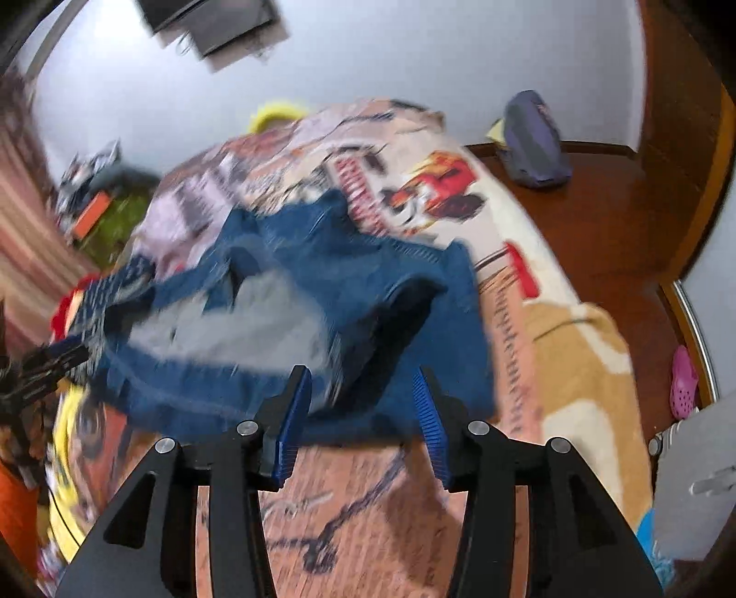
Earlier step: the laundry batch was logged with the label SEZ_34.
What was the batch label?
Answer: SEZ_34
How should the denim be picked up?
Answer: Pinch a raised fold or edge firmly and lift slowly, without catching the cover underneath.
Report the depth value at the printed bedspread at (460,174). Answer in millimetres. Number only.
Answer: 403
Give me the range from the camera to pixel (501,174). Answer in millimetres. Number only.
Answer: 1127
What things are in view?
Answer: Blue denim, bed, backpack, pink shoe, curtain, gripper jaws
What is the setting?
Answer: It is a bedroom, with a bed beside a reddish-brown floor.
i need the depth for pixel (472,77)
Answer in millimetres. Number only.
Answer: 924
